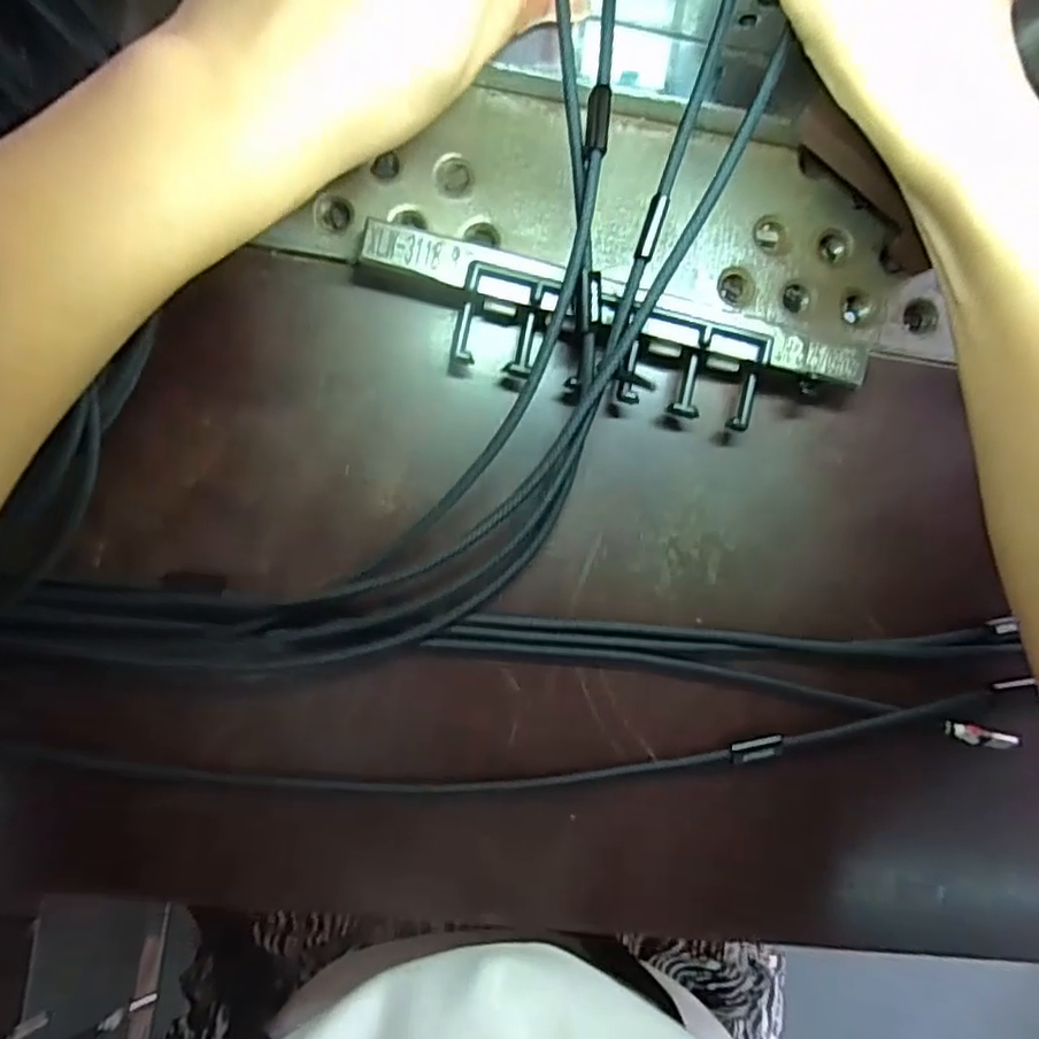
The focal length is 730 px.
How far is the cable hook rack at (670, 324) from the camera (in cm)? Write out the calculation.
Edges: (355, 262), (859, 386)
Physical span ≈ 18.2 cm
Span in the image = √((859 − 355)² + (386 − 262)²) = 519 px
Depth = focal length × physical span / span in the image = 730 × 18.2 / 519 = 25.6 cm
